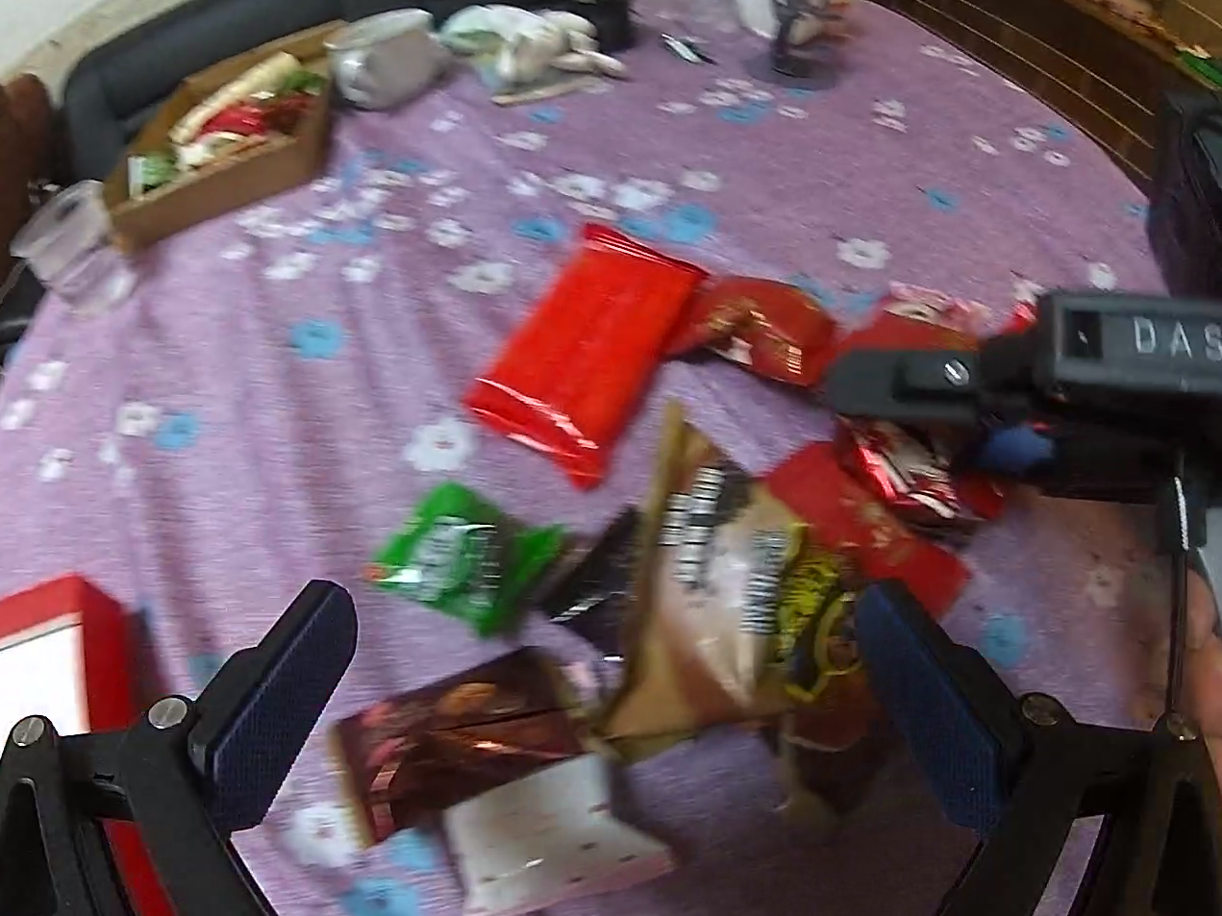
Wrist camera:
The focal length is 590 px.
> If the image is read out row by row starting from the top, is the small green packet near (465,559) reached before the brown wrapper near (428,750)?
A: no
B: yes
B: yes
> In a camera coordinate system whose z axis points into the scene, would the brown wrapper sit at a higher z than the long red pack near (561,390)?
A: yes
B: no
B: no
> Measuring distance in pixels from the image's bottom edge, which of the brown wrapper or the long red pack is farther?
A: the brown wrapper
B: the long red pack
B: the long red pack
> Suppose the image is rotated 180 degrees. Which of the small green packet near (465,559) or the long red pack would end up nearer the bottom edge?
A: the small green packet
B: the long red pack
B: the long red pack
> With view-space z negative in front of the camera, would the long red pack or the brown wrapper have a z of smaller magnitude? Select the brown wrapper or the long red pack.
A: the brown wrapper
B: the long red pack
A: the brown wrapper
